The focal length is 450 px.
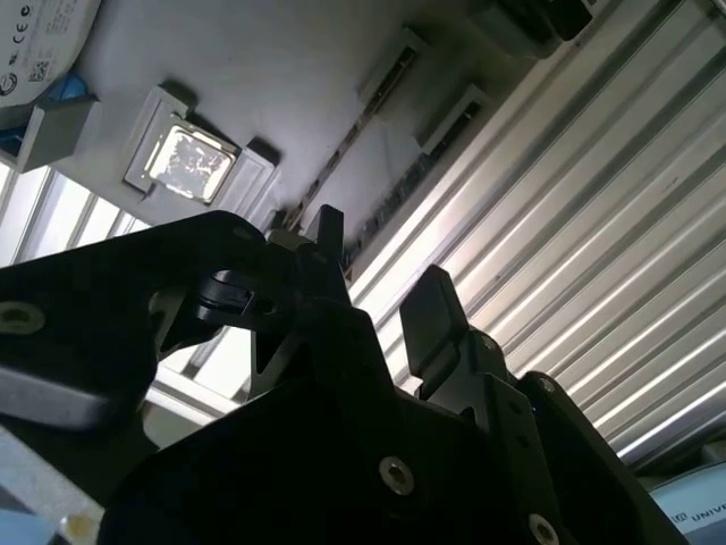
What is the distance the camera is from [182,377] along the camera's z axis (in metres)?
0.304

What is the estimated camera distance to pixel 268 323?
0.345 feet

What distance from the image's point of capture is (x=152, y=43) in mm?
200

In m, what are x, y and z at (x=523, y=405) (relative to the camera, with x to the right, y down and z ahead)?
(0.034, 0.028, 0.093)

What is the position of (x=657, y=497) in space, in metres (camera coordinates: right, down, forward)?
(0.202, 0.155, 0.303)

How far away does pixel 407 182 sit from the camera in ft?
0.750

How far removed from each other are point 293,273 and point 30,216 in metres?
0.224

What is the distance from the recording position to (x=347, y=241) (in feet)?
0.802

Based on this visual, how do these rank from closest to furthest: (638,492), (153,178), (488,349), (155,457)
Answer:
(155,457)
(638,492)
(488,349)
(153,178)

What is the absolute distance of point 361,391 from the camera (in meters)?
0.076

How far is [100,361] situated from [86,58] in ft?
0.647

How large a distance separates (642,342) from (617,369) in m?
0.025

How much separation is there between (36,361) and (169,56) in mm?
186

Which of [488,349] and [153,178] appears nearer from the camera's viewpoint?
[488,349]

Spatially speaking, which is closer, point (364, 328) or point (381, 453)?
point (381, 453)

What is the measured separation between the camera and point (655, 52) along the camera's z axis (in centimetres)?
20.8

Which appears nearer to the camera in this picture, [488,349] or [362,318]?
[362,318]

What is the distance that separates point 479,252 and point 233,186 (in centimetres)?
14.0

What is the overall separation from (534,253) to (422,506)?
22.1 cm

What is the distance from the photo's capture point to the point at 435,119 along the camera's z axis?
0.703 ft

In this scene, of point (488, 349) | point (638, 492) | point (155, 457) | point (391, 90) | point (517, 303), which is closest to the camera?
point (155, 457)

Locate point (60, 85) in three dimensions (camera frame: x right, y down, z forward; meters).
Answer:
(-0.135, -0.083, 0.198)

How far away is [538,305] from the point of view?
275 mm
